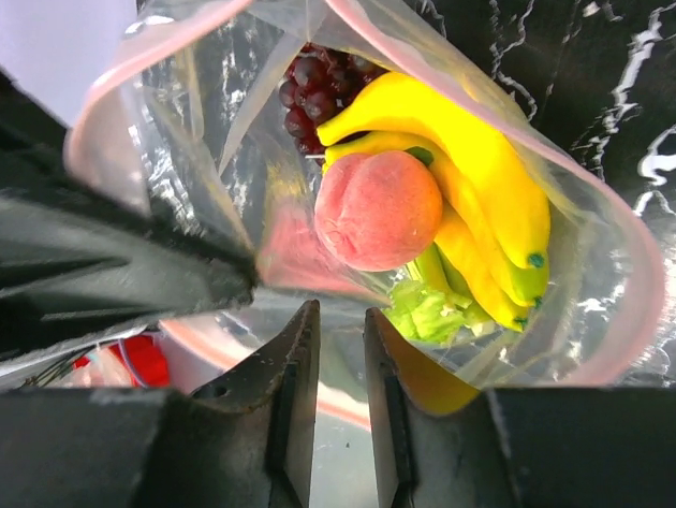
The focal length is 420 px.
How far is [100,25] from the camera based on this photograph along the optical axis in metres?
0.628

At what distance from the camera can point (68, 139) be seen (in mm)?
109

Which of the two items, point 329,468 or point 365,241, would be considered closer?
point 365,241

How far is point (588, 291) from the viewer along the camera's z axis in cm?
29.9

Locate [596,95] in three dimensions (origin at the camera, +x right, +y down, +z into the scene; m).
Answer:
(0.161, -0.099, 0.258)

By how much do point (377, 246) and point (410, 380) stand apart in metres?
0.145

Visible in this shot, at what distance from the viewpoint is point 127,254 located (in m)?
0.111

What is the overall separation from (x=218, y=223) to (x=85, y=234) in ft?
0.125

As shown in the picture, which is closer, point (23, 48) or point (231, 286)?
point (231, 286)

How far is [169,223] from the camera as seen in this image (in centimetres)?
11.8

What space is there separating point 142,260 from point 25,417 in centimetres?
8.5

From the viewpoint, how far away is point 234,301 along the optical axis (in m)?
0.127

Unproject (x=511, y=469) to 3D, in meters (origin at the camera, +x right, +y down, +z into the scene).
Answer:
(0.015, 0.019, 0.036)

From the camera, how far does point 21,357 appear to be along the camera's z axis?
0.382 feet

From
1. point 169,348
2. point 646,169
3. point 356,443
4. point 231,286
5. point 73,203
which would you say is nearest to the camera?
point 73,203

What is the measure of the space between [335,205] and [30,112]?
0.147 meters

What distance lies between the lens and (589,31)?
0.829ft

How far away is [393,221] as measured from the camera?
0.729 feet

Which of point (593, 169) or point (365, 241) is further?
point (593, 169)

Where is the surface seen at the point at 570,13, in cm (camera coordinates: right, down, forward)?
(14.4, -14.9, 25.7)

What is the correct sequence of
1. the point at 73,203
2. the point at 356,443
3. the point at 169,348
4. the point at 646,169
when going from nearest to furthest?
1. the point at 73,203
2. the point at 646,169
3. the point at 356,443
4. the point at 169,348

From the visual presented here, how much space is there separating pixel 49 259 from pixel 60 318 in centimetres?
2.3

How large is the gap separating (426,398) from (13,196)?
9.8 cm
